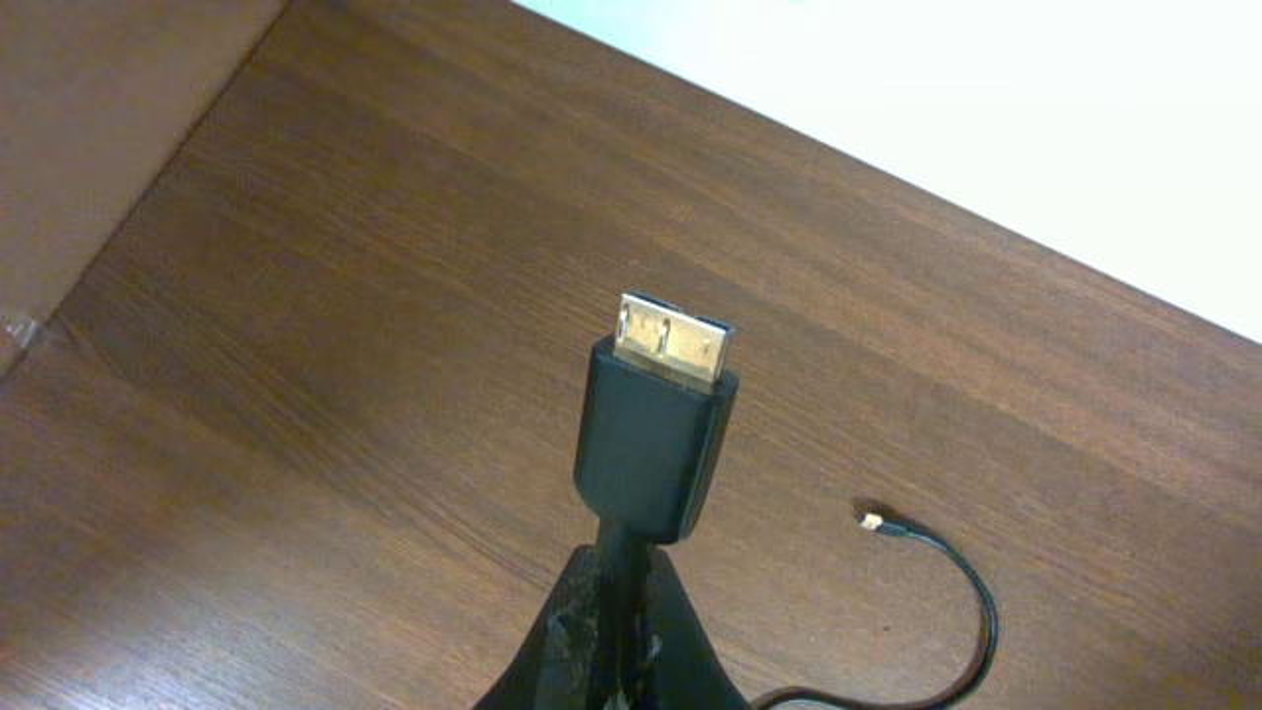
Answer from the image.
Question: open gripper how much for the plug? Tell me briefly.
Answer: Probably around 18mm.

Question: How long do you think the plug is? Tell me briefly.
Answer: Somewhere around 29mm.

